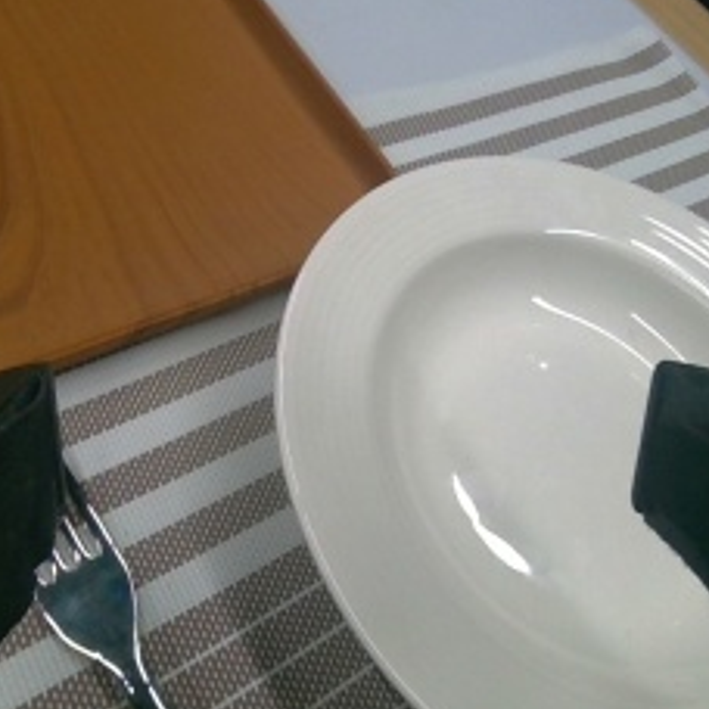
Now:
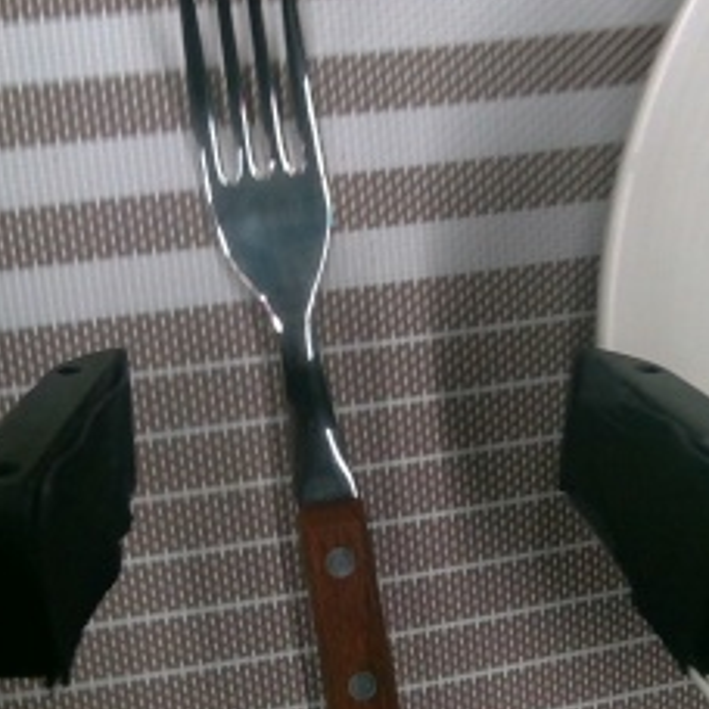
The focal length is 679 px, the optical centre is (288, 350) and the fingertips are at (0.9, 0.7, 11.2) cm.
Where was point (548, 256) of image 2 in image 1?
[277, 554]
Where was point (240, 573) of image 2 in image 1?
out of view
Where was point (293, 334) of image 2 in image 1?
[131, 672]
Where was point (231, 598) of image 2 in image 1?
out of view
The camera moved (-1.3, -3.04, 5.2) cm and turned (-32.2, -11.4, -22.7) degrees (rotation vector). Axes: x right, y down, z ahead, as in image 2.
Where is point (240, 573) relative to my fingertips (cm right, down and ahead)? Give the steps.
Same point in image 1: out of view, so can't triangulate
Depth by eye ~ 14.1 cm
Right of the camera = (x - centre x) * depth / focal length = (240 - 288) * 14.1 / 679 = -1.0 cm
Down from the camera = (y - centre y) * depth / focal length = (573 - 350) * 14.1 / 679 = 4.6 cm
Offset = (right, down, depth) - fingertips = (-1.0, 4.6, 14.1) - (0.9, 0.7, 11.2) = (-1.9, 3.9, 2.9) cm
Between the fingers? no
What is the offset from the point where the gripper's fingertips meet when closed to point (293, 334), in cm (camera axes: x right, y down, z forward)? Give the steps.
Same point in image 1: (131, 672)
Lens distortion: small
With the camera's turn undone = (131, 672) rotated by (32.2, 11.4, 22.7) degrees = (247, 223)
Parallax in y = 223 - 334 = -111 px
Pixels from centre = 223 - 350 = -127 px
Depth = (focal length * move down - pixels from centre * move ahead) / parallax = (679 * (-3.04) - (-127) * 5.2) / (-111) = (-2064.16 - (-660.4)) / (-111) = -1403.76 / (-111) = 12.6 cm
Right of the camera = (x - centre x) * depth / focal length = (293 - 288) * 12.6 / 679 = 0.1 cm
Down from the camera = (y - centre y) * depth / focal length = (334 - 350) * 12.6 / 679 = -0.3 cm
Offset = (right, down, depth) - fingertips = (0.1, -0.3, 12.6) - (0.9, 0.7, 11.2) = (-0.8, -1.0, 1.4) cm
Between the fingers? no
